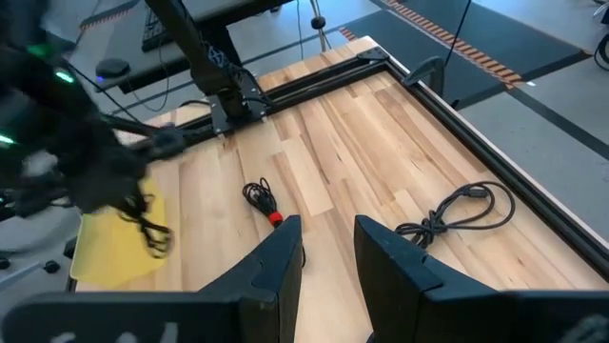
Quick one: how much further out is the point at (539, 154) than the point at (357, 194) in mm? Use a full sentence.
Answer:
The camera's distance to the point at (539, 154) is greater than its distance to the point at (357, 194) by 945 millimetres.
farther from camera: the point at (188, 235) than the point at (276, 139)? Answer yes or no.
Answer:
no
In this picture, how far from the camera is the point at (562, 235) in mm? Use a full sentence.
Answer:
The distance between the lens and the point at (562, 235) is 404 millimetres.
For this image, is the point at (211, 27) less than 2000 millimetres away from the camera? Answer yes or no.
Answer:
yes
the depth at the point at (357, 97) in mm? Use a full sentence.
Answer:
From the viewpoint of this photo, the point at (357, 97) is 698 millimetres away.
